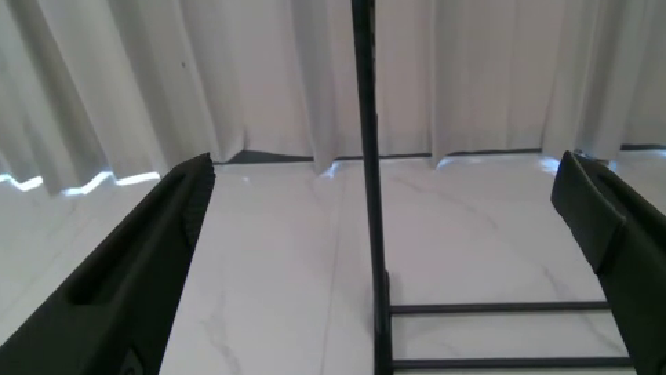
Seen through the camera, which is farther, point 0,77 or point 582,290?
point 0,77

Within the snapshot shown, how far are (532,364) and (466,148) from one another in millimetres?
857

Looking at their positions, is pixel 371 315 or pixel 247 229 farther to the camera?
pixel 247 229

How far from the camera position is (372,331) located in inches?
38.06

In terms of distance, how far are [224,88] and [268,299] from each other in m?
0.785

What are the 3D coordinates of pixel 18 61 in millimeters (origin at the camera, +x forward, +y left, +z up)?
(1357, 941, 379)

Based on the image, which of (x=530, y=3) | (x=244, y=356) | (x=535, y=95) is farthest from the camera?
(x=535, y=95)

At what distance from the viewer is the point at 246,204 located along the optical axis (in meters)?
1.431

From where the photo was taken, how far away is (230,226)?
1338 millimetres

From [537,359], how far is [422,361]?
0.222 m

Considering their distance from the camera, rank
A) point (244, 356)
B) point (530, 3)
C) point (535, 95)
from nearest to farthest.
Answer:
point (244, 356) → point (530, 3) → point (535, 95)

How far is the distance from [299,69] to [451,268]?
0.743 metres

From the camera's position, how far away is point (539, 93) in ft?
4.687

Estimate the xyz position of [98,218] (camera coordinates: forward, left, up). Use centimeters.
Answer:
(142.5, 73.2, -9.7)

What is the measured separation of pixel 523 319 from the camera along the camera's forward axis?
0.949 metres

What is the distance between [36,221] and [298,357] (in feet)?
3.386

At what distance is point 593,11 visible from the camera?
49.18 inches

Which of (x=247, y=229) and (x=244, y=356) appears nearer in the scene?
(x=244, y=356)

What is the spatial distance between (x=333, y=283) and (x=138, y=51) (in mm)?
952

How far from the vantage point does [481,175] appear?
1.453 metres

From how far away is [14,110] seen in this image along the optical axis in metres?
1.466

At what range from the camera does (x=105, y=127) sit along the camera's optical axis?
1516mm

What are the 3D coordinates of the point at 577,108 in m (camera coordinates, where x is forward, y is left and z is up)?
(1.387, -0.781, 0.253)
